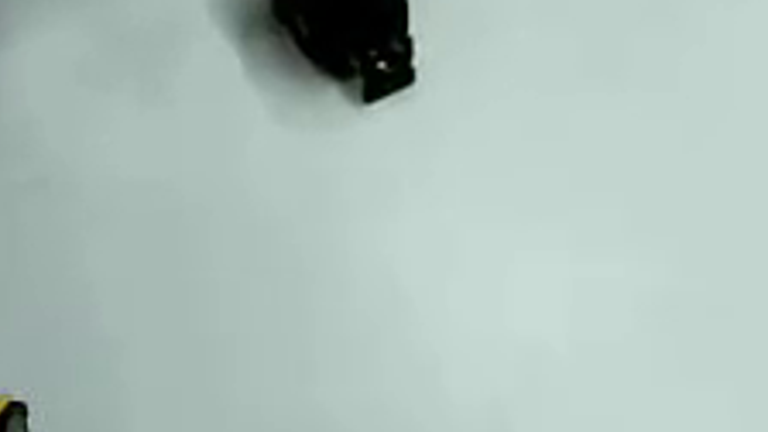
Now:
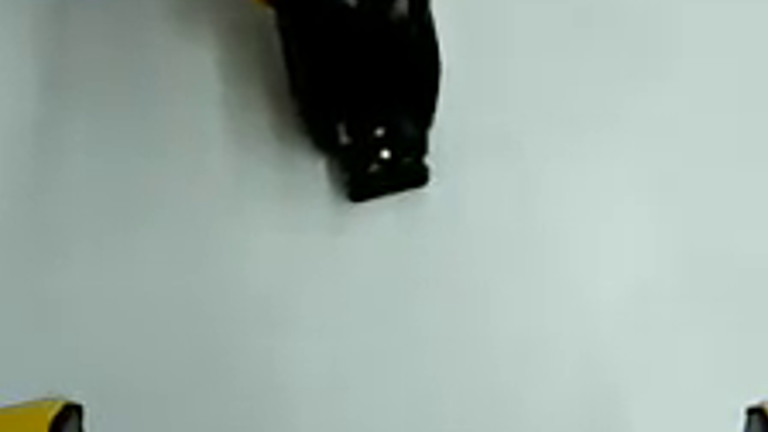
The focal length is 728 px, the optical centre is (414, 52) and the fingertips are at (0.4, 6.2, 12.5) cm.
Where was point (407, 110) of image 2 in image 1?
[393, 33]
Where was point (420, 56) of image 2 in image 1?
out of view
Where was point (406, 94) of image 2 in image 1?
[390, 23]
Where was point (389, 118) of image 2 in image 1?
[380, 41]
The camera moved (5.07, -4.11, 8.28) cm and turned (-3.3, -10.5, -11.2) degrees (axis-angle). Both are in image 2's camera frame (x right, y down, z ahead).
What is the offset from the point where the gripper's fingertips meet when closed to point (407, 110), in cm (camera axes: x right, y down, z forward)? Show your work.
Same point in image 1: (393, 33)
Lens distortion: small
Corrected for the turn = (393, 33) rotated by (3.3, 10.5, 11.2) degrees = (535, 0)
Shift in x = 535 - 407 = 128 px
Pixels from centre = 535 - 414 = 121 px
Depth = (focal length * move right - pixels from centre * move ahead) / shift = (728 * 5.07 - 121 * 8.28) / 128 = (3690.96 - 1001.88) / 128 = 2689.08 / 128 = 21.0 cm
Right of the camera = (x - centre x) * depth / focal length = (407 - 414) * 21.0 / 728 = -0.2 cm
Down from the camera = (y - centre y) * depth / focal length = (110 - 52) * 21.0 / 728 = 1.7 cm
Offset = (right, down, depth) - fingertips = (-0.2, 1.7, 21.0) - (0.4, 6.2, 12.5) = (-0.6, -4.5, 8.5) cm
Would closing now pinch that exact spot? no
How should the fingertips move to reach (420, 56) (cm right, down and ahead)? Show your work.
Same point in image 1: out of view, so can't triangulate
Depth by eye: about 21.1 cm
Right of the camera = (x - centre x) * depth / focal length = (420 - 414) * 21.1 / 728 = 0.2 cm
Down from the camera = (y - centre y) * depth / focal length = (56 - 52) * 21.1 / 728 = 0.1 cm
Offset = (right, down, depth) - fingertips = (0.2, 0.1, 21.1) - (0.4, 6.2, 12.5) = (-0.2, -6.1, 8.6) cm
Would closing now pinch that exact spot? no
